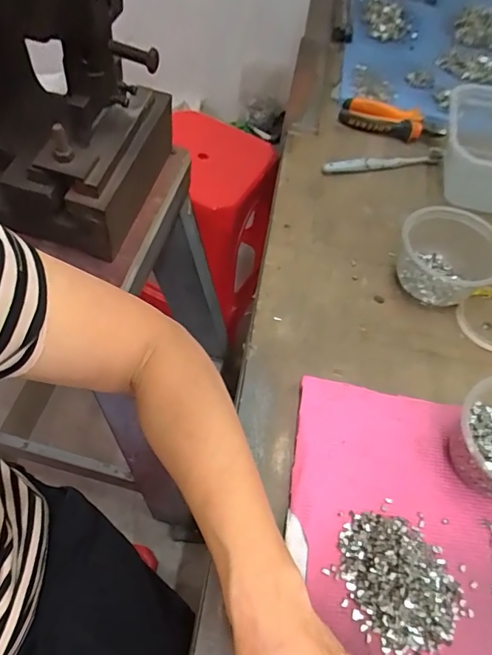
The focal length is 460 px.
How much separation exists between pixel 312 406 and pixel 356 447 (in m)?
0.06

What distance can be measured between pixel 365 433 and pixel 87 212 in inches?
14.92

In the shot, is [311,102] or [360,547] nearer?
[360,547]

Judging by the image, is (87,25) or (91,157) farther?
(91,157)

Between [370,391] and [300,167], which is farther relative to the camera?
[300,167]

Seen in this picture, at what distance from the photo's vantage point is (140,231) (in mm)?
635

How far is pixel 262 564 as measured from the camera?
0.858 ft

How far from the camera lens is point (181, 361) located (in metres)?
0.33

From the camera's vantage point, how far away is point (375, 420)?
0.44 metres

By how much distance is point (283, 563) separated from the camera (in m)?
0.27

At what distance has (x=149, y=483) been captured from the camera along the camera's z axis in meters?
0.88

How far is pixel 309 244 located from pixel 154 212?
0.711ft

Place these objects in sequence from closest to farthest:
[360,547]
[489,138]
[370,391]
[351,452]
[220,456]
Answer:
[220,456] < [360,547] < [351,452] < [370,391] < [489,138]

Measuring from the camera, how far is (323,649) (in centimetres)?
24.5

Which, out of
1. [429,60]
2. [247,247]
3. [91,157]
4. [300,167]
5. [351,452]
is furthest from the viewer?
[247,247]

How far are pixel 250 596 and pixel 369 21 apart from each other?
3.121ft

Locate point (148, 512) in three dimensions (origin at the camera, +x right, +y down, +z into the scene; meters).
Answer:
(-0.230, 0.439, 0.992)

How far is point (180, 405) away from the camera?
0.31 meters

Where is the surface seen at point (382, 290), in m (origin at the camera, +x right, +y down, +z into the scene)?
(0.156, -0.032, 0.560)

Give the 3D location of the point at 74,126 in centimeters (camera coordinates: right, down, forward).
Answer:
(-19.6, -21.6, 56.9)

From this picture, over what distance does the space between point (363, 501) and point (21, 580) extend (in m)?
0.33

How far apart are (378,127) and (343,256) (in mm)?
247

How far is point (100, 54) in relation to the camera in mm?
514
